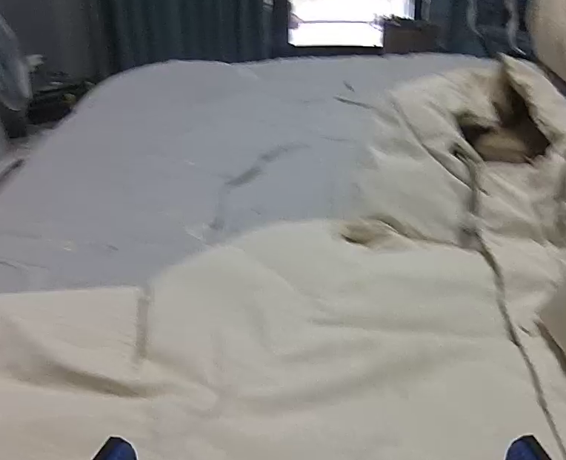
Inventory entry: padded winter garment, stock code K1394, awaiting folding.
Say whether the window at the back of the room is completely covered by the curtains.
No, light comes through.
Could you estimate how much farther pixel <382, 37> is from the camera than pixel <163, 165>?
1464 mm
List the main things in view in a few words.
Cream coat, grey sheet, dark curtains, bright window
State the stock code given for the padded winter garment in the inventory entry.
The stock code is K1394.
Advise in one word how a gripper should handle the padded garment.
Gently
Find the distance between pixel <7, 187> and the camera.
566 mm
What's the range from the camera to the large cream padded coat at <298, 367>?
251 mm
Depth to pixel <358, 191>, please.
393 mm
